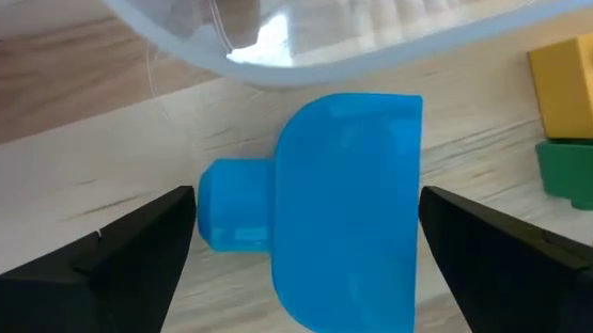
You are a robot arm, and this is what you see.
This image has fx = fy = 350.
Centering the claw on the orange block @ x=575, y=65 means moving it 0.081 metres right and 0.042 metres up.
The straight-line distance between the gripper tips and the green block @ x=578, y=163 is 0.085 metres.
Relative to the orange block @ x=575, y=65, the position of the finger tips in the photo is lower.
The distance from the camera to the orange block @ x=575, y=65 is 0.105 metres.
